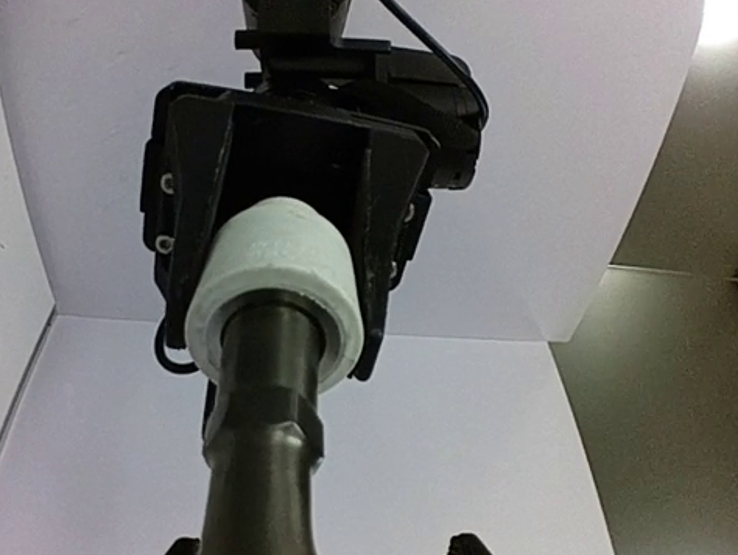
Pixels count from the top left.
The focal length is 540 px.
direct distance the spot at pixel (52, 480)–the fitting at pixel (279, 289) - 731 millimetres
